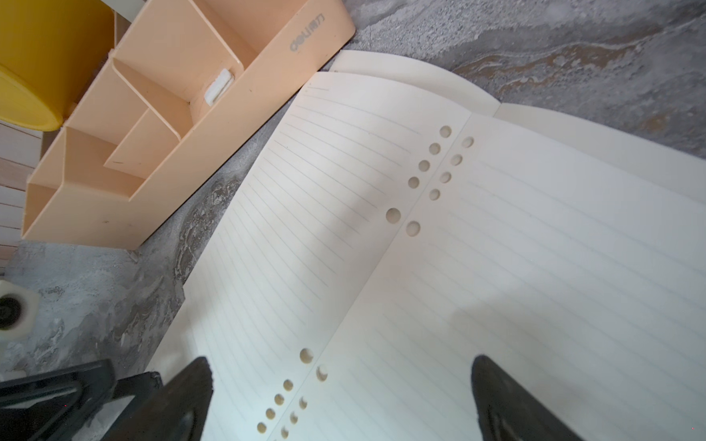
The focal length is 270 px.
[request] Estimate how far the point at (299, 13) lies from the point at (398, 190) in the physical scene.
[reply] 13cm
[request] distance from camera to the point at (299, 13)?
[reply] 18cm
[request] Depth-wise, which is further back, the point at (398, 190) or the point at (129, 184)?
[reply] the point at (129, 184)
